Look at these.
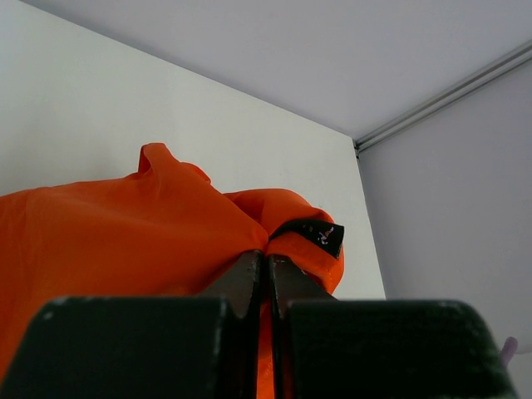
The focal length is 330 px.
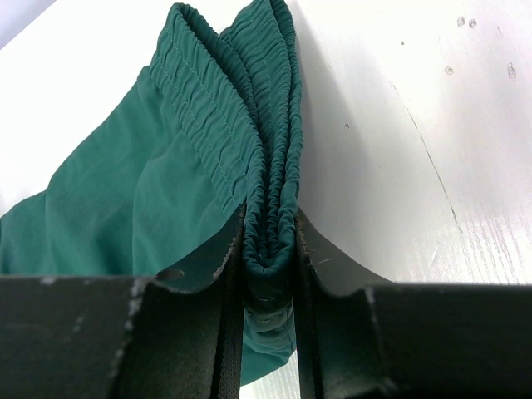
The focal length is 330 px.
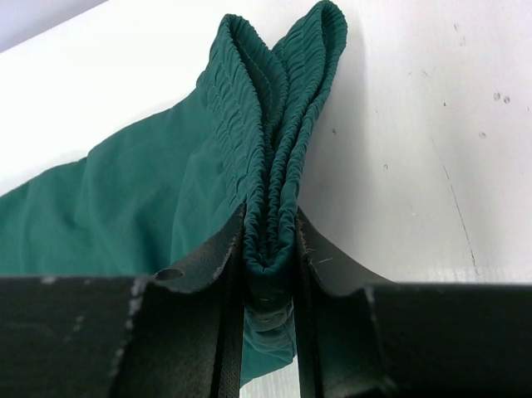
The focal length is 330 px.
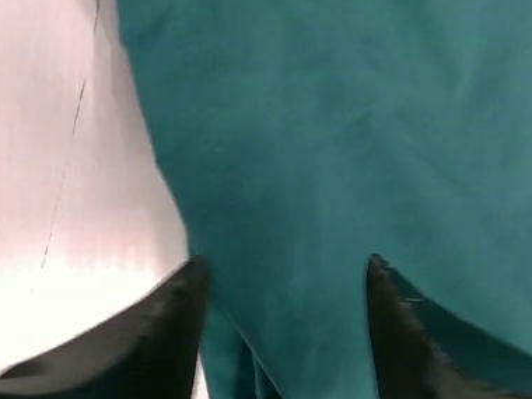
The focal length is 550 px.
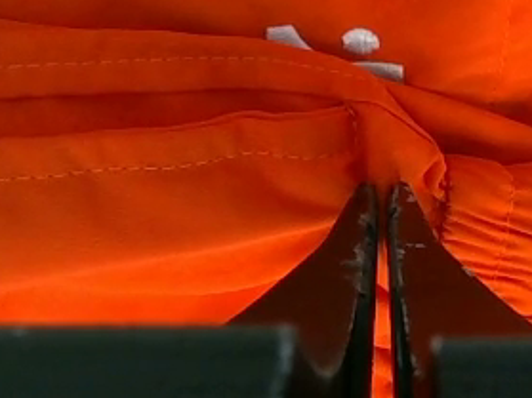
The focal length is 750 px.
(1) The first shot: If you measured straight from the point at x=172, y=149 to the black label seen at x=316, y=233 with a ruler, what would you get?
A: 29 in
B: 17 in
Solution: B: 17 in
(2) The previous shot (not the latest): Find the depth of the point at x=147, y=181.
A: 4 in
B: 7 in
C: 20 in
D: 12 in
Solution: B: 7 in
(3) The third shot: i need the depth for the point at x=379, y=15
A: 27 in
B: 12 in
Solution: B: 12 in
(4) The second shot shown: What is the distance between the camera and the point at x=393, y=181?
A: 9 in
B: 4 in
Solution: A: 9 in
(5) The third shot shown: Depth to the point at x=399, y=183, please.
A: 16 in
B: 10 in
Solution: B: 10 in
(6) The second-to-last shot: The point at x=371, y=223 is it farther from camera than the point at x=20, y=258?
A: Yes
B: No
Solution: A: Yes
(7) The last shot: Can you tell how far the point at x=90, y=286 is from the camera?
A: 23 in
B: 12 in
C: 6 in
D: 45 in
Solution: C: 6 in
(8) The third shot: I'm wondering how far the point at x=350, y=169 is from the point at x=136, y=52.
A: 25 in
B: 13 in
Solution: B: 13 in
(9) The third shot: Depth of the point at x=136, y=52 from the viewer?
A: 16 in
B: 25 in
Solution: A: 16 in
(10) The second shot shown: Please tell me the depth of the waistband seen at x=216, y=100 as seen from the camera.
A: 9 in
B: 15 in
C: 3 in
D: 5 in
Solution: A: 9 in
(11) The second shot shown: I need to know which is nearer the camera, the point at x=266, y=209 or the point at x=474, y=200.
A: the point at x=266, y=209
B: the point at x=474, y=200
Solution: A: the point at x=266, y=209
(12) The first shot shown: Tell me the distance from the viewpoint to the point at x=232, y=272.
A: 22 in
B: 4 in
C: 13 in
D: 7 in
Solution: B: 4 in
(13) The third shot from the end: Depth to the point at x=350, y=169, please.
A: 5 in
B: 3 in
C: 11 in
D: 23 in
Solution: C: 11 in
